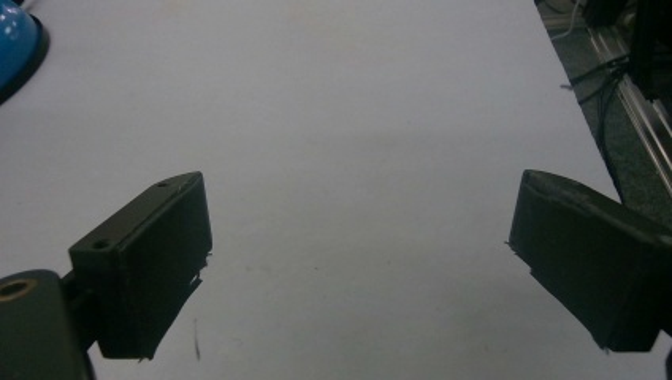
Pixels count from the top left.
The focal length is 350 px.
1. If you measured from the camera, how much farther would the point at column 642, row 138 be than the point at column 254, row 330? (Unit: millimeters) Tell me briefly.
828 millimeters.
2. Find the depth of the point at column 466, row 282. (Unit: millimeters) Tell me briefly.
129 millimeters from the camera.
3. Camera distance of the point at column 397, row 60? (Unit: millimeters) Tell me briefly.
Looks like 200 millimeters.
